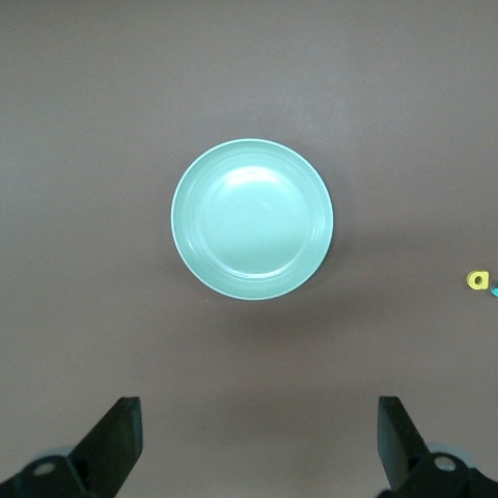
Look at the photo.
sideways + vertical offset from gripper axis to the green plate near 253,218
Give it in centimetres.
3.2 centimetres left; 7.6 centimetres up
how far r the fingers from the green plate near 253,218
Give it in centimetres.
36.1 centimetres
